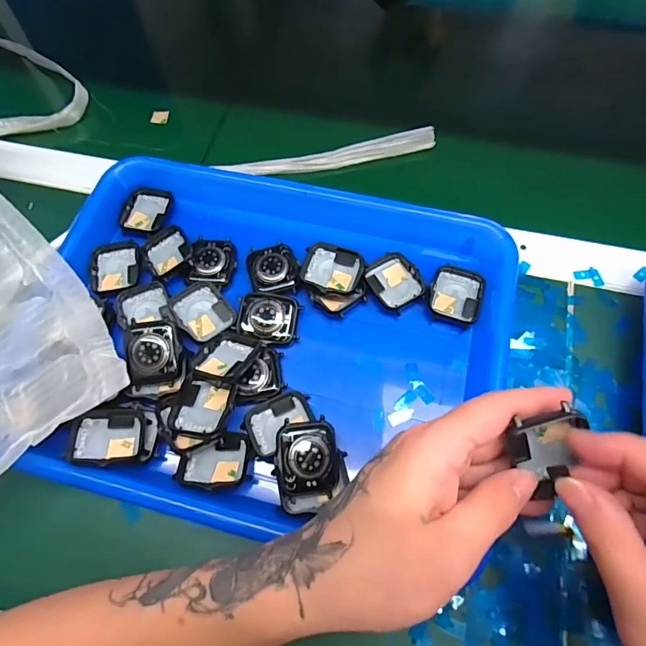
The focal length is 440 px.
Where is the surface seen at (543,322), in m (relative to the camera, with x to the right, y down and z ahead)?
(0.164, 0.000, 0.327)

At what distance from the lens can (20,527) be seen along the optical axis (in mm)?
268

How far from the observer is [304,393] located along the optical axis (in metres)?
0.306

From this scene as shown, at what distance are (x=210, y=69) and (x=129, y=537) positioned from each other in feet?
7.386

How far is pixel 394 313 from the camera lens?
323 millimetres

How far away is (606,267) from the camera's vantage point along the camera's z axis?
34.7 centimetres

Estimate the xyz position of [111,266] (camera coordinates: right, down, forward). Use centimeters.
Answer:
(-16.8, -4.5, 34.9)

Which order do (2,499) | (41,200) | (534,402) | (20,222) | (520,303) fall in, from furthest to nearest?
(41,200) → (520,303) → (20,222) → (2,499) → (534,402)

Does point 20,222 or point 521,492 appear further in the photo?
point 20,222

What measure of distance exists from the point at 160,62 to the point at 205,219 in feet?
5.967

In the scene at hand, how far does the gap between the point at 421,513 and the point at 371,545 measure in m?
0.024

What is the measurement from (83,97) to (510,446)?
18.66 inches

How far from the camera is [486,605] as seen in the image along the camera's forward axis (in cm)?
25.8

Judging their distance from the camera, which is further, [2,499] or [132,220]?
[132,220]

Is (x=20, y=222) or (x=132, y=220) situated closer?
(x=20, y=222)

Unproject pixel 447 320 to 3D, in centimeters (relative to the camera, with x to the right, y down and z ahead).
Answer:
(9.2, -0.2, 32.4)

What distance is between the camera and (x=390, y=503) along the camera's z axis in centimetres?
17.9

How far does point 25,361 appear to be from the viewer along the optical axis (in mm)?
282

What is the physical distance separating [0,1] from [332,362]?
2.894 ft

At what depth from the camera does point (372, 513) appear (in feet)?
0.591

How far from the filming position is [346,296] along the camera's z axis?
32.5 centimetres

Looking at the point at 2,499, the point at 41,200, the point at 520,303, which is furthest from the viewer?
the point at 41,200

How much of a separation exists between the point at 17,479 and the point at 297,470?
0.533 ft
